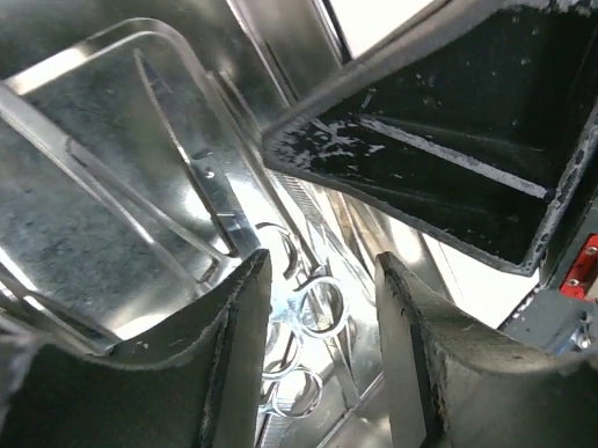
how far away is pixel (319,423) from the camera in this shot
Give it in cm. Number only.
22
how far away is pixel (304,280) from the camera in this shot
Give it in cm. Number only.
20
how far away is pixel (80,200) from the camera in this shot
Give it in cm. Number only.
15
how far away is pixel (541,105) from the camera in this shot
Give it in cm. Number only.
9
